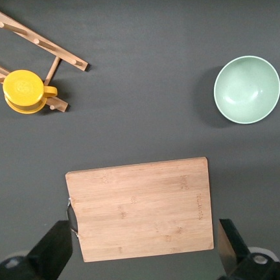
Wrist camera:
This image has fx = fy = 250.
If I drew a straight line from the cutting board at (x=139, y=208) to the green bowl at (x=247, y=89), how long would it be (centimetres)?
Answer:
approx. 36.7 cm
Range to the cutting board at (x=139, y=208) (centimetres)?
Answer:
approx. 60.1 cm
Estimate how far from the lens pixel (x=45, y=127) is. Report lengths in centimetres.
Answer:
approx. 59.1 cm
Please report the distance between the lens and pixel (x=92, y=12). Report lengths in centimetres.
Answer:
approx. 53.1 cm
